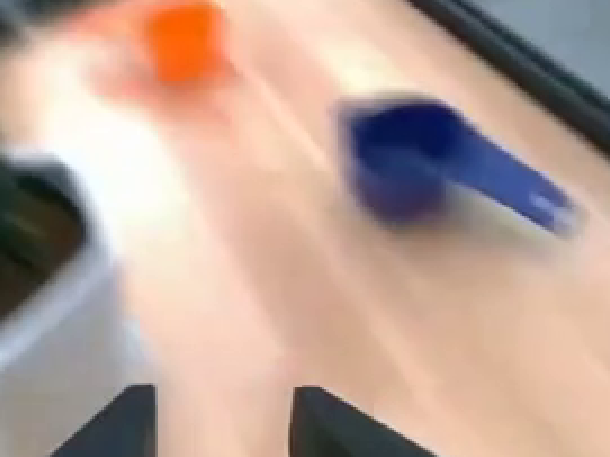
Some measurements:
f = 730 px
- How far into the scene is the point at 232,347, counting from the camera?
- ~42.4 cm
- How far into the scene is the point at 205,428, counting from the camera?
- ~38.8 cm
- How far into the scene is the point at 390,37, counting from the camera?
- ~62.3 cm
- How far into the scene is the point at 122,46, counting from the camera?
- ~65.1 cm
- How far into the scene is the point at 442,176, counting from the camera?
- ~45.2 cm
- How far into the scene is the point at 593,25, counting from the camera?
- ~209.1 cm
